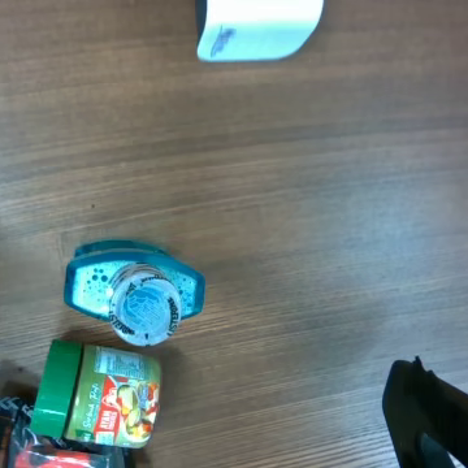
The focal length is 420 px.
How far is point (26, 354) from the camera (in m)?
0.339
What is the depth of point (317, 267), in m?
0.380
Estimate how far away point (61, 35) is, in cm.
33.4
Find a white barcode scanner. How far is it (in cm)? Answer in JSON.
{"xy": [250, 30], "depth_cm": 31.0}
